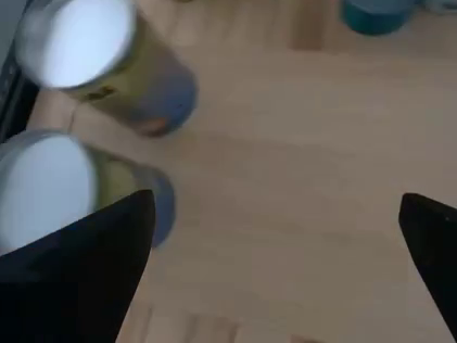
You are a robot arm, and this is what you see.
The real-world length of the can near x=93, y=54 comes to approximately 11.5 cm.
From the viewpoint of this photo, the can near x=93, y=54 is 18.0 cm away.
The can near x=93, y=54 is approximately 5.7 cm in width.
